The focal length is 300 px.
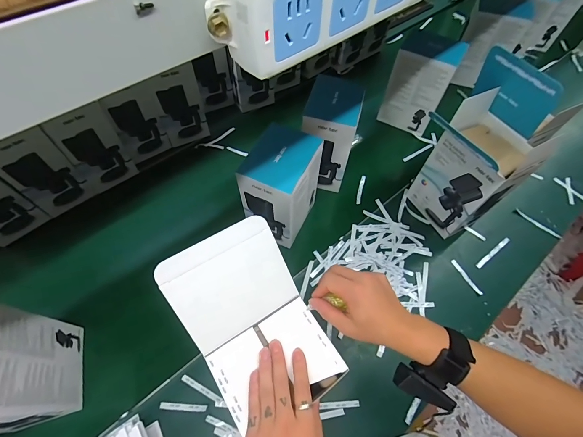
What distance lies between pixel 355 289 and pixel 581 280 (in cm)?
163.6

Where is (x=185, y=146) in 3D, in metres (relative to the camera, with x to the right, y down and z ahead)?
(-0.306, -0.209, 0.872)

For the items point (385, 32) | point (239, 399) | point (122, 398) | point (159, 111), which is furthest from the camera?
point (385, 32)

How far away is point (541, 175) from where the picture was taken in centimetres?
83.3

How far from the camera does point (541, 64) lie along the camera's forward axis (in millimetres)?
1134

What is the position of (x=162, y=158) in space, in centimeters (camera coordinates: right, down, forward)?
(-36.5, -17.2, 85.6)

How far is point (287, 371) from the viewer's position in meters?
0.382

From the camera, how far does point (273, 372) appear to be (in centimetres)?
36.9

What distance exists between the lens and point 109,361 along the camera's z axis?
66.0 centimetres

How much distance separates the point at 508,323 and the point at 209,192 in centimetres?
140.5

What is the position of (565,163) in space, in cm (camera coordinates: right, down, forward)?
(76.8, -15.4, 84.4)

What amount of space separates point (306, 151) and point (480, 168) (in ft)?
1.082

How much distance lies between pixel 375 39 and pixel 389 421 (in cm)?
114.8

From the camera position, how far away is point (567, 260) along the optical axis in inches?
56.99

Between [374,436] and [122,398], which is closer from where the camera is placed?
[374,436]

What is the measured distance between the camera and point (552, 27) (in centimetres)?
108.7

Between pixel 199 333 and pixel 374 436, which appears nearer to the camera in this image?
pixel 199 333

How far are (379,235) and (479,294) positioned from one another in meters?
0.247

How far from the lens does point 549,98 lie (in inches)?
19.63

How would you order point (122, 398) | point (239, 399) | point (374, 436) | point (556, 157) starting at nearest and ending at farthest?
point (239, 399) < point (374, 436) < point (122, 398) < point (556, 157)

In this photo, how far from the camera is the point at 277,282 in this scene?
16.25 inches

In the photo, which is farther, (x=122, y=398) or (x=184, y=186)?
(x=184, y=186)

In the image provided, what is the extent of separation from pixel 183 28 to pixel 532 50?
1.503 metres
